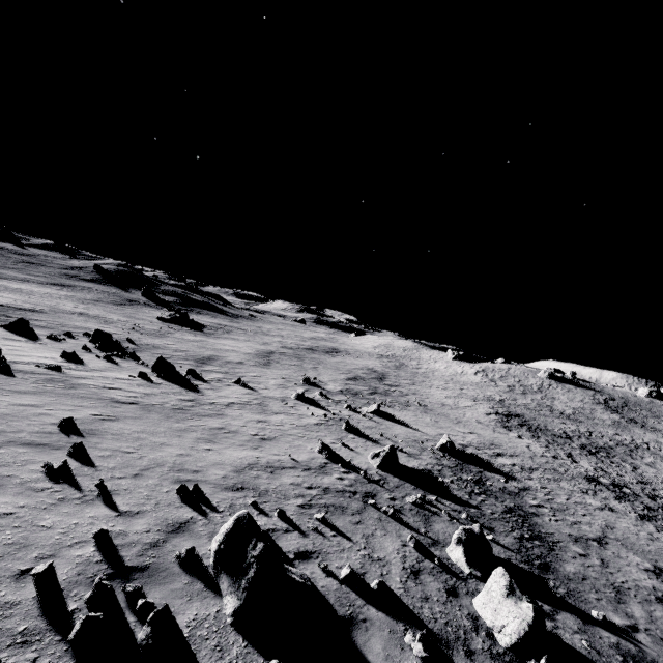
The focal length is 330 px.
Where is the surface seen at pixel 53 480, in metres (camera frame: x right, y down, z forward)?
(-6.63, 3.54, 7.90)

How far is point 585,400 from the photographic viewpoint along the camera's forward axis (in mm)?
62875

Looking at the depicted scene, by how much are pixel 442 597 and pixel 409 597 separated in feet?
3.58

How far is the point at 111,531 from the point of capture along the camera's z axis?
6770 millimetres

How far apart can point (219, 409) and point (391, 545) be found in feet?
40.5

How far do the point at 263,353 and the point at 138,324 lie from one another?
18.4 m

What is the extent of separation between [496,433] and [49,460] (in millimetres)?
35582

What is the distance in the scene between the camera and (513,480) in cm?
2075

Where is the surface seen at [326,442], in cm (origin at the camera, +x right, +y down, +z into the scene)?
(-26, 616, 1834)

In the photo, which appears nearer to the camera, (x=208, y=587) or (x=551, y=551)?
(x=208, y=587)

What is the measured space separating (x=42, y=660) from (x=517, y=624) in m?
8.77

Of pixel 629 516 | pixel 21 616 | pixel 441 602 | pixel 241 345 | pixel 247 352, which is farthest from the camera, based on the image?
pixel 241 345

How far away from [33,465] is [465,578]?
1198 cm

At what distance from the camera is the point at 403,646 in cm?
642

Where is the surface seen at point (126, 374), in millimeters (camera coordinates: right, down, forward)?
(-13559, 2849, 21969)

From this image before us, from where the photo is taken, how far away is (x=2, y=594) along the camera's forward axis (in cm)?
480

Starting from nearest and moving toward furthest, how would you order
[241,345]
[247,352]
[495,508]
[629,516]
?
[495,508], [629,516], [247,352], [241,345]

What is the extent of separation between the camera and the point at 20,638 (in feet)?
14.2

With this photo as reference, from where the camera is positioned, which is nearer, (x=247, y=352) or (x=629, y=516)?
(x=629, y=516)

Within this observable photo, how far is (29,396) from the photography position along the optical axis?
43.0 feet

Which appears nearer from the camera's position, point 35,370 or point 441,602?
point 441,602

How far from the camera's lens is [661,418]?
2330 inches

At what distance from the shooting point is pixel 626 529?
1755 centimetres
